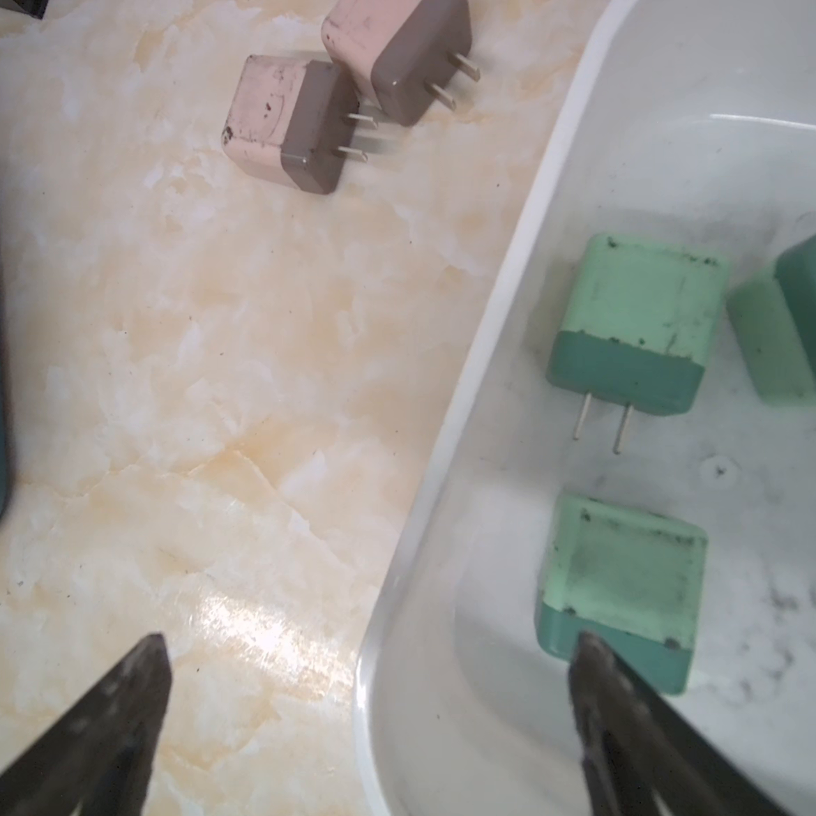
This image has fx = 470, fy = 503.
In a horizontally flipped print of this photo, which half, left or right, should you tell a friend to check for the green plug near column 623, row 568?

left

If the green plug were pushed farther away from the gripper in the camera view, which side of the gripper would it end up on, left or right?

right

